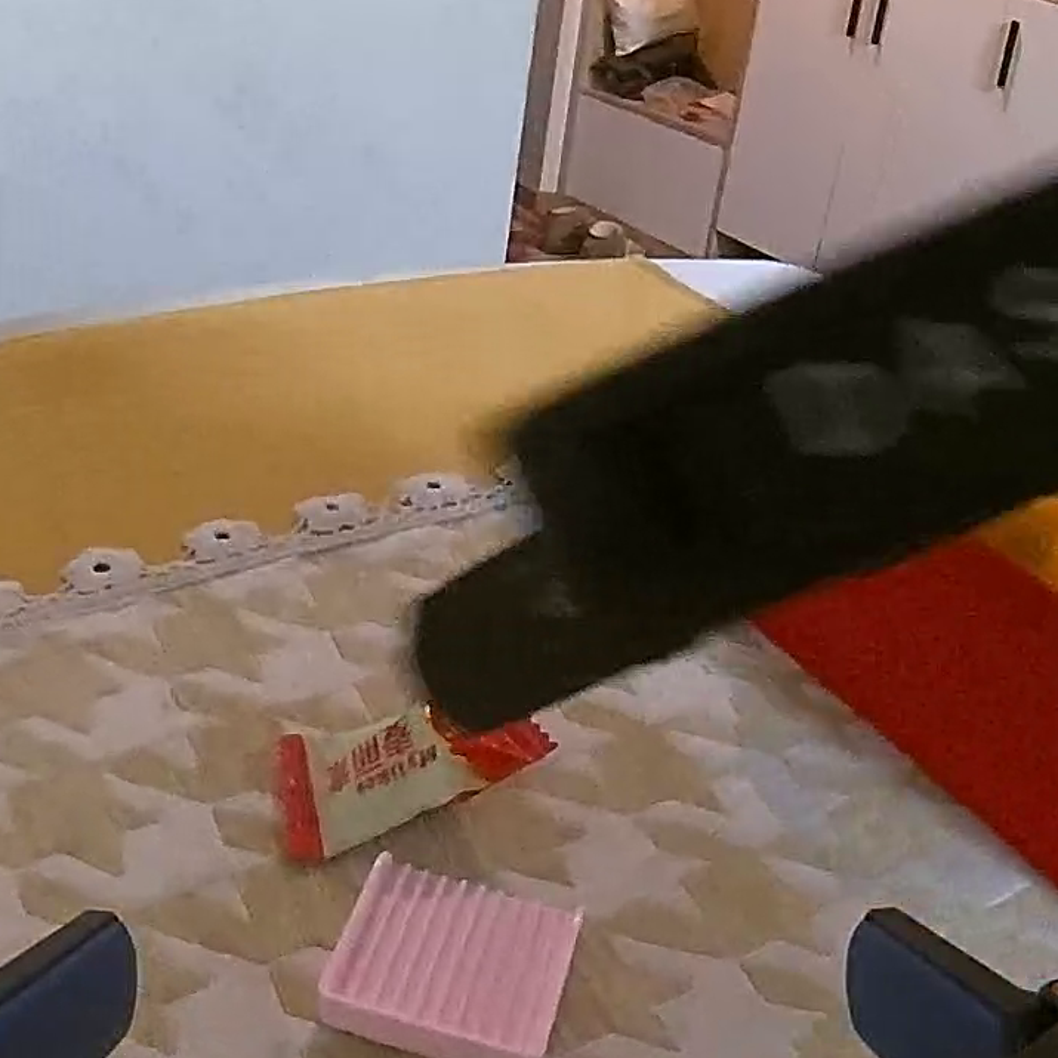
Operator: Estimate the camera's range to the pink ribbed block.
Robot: 0.200 metres
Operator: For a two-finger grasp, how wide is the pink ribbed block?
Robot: 0.043 metres
